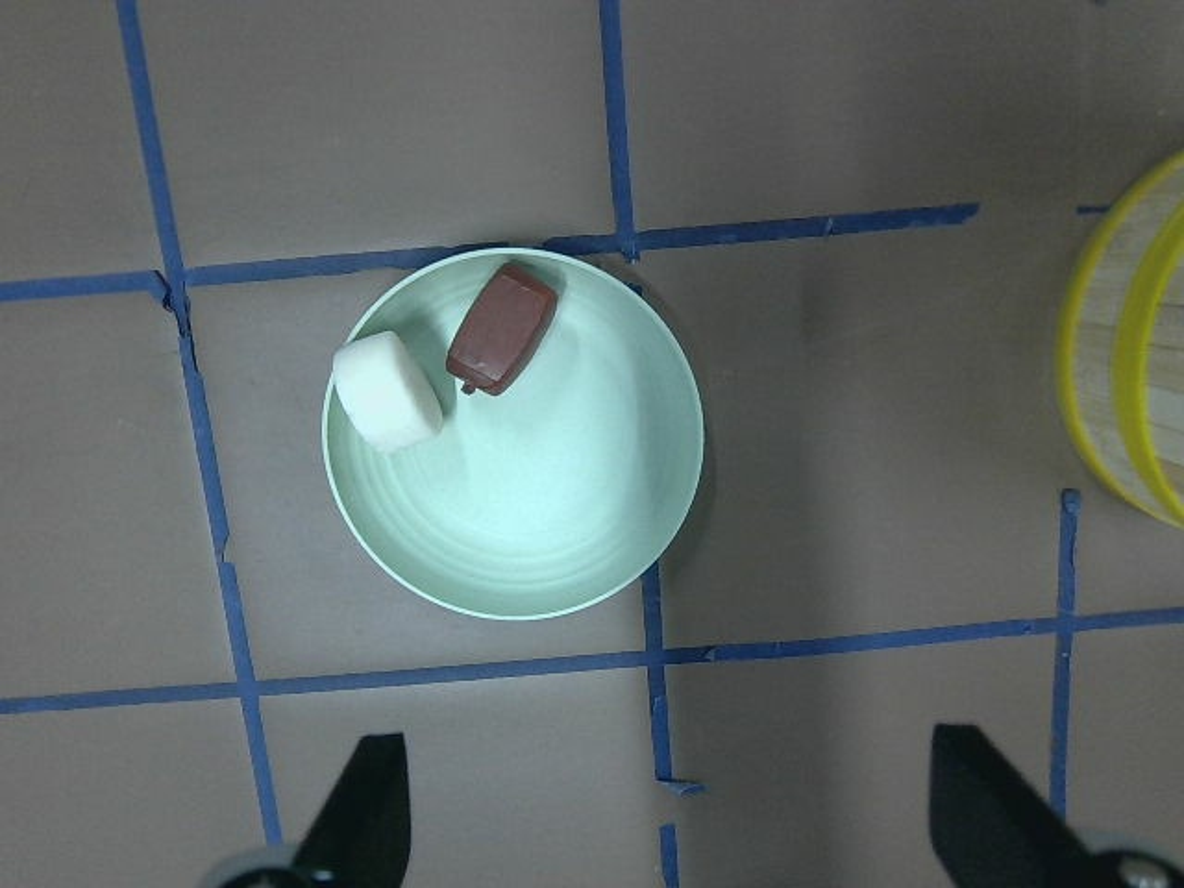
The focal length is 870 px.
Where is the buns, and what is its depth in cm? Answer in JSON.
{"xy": [389, 393], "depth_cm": 41.6}
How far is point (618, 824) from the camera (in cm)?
53.2
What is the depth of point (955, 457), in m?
0.476
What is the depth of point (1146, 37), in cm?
41.7
